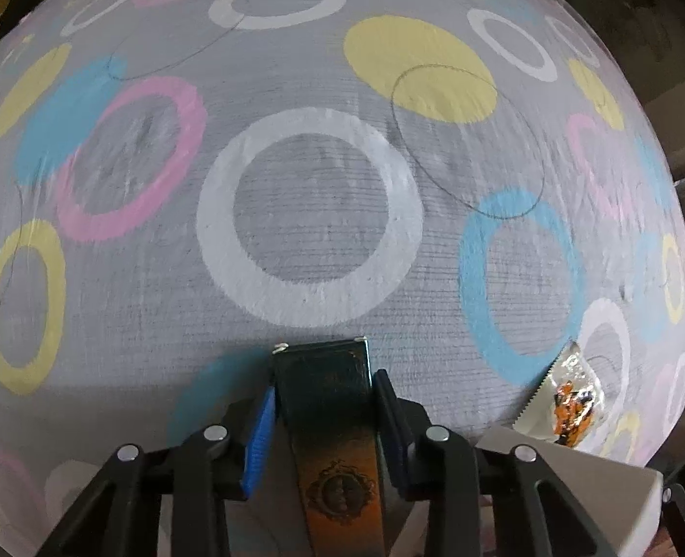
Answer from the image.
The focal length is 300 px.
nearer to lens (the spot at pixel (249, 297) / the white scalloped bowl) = white scalloped bowl not found
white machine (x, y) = not in the image
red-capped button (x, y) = not in view
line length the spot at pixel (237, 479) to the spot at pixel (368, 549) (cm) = 7.9
